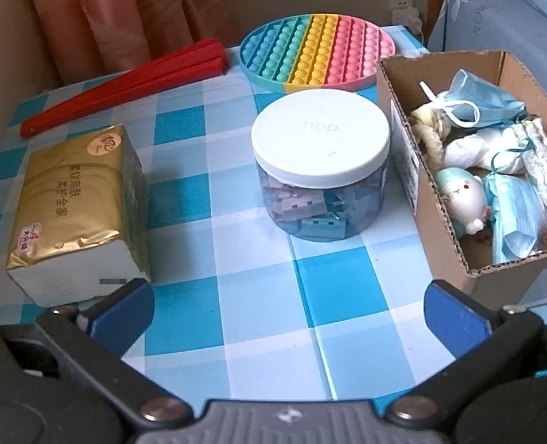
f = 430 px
[request] depth from camera for the checked table at [236, 313]
[reply] 28.8 centimetres
[request] is the white-lidded jar at [320, 140] behind the rainbow bubble mat at [317, 58] depth-wise
Reply YES or NO.
[reply] NO
[request] Does the point at [185, 242] appear closer to the camera than the gold tissue pack at [76, 198] in this picture? Reply YES or NO.
[reply] NO
[request] the depth at the point at [465, 178]?
[reply] 27.6 centimetres
[request] Checking: how far is the point at [244, 326] from my camera right now?
[reply] 28.0 centimetres
